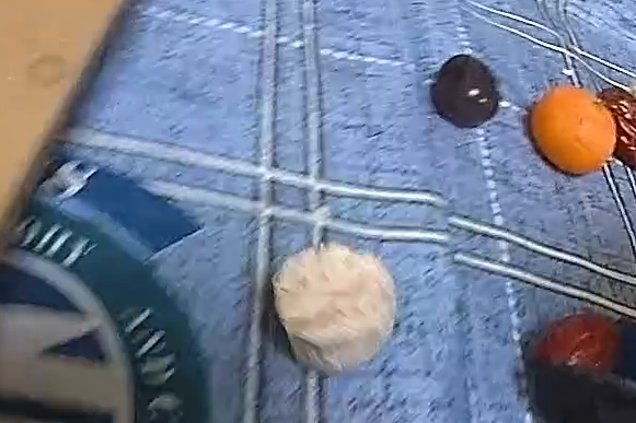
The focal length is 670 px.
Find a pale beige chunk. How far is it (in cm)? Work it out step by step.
Pixel: (333, 308)
Edges: (313, 245), (362, 364)
Size in the image = √((362 - 313)² + (364 - 245)²) = 129 px
Real size ≈ 3.1 cm
Distance from the camera = focal length · real size / size in the image = 670 · 3.1 / 129 = 16.1 cm
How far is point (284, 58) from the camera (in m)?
0.23
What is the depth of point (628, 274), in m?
0.22
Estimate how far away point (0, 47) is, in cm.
19.5
